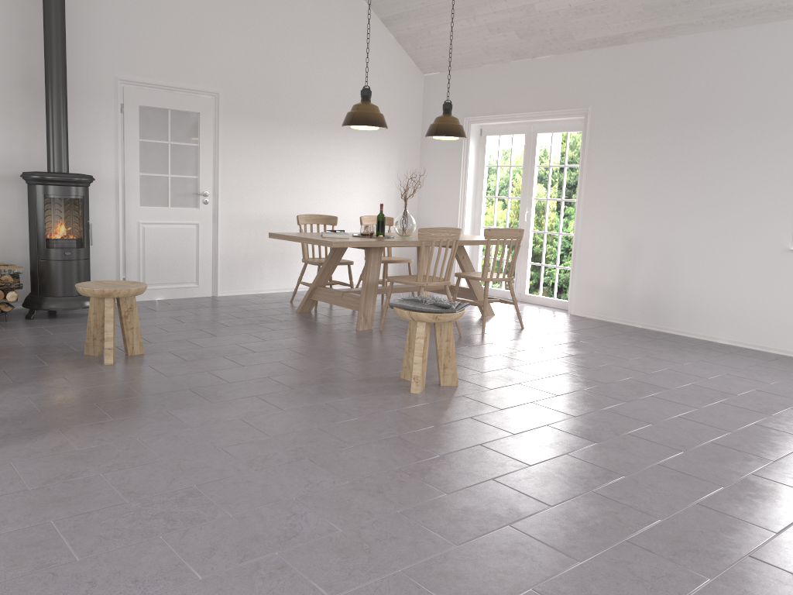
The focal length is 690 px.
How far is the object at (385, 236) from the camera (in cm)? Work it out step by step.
Edge pixels: (351, 235), (395, 236)
True size ≈ 39.6 cm
Size in the image = √((395 − 351)² + (236 − 235)²) = 44 px
Depth = focal length × true size ÷ size in the image = 690 × 39.6 ÷ 44 = 621.0 cm
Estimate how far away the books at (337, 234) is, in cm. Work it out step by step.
Edge pixels: (321, 234), (349, 234)
True size ≈ 24.4 cm
Size in the image = 349 − 321 = 28 px
Depth = focal length × true size ÷ size in the image = 690 × 24.4 ÷ 28 = 601.3 cm
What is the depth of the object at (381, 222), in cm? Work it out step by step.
Edge pixels: (381, 203), (380, 236)
True size ≈ 30.5 cm
Size in the image = √((381 − 380)² + (236 − 203)²) = 33 px
Depth = focal length × true size ÷ size in the image = 690 × 30.5 ÷ 33 = 637.7 cm
